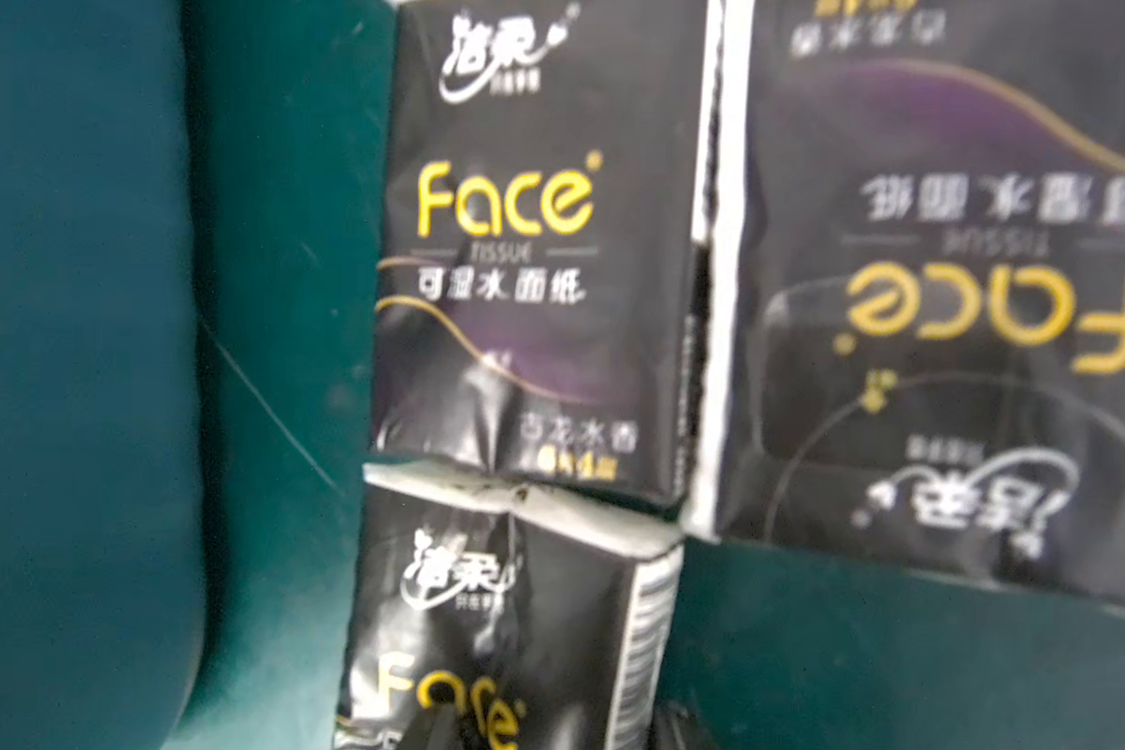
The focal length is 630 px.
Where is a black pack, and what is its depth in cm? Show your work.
Location: (555, 84)
Endpoints: (385, 215), (696, 237)
Apparent span = sqrt((696 - 385)^2 + (237 - 215)^2) = 312 px
Real span ≈ 4.4 cm
Distance = focal length * real span / apparent span = 630 * 4.4 / 312 = 8.9 cm
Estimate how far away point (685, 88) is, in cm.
7.6
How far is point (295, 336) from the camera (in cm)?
11.9
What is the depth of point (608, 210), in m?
0.079
